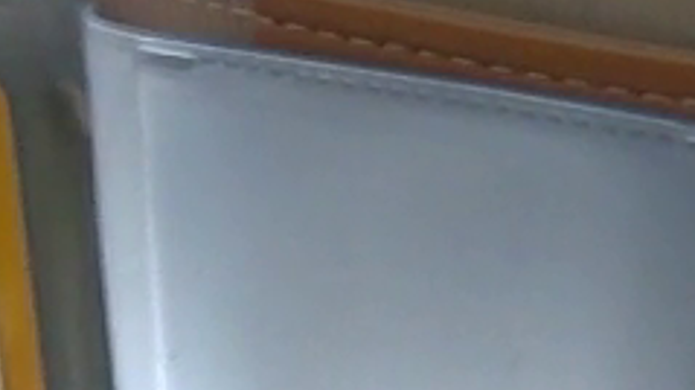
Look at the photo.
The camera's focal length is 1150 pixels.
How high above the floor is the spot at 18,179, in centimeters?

0.0 centimetres

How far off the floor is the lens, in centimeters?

8.8 centimetres

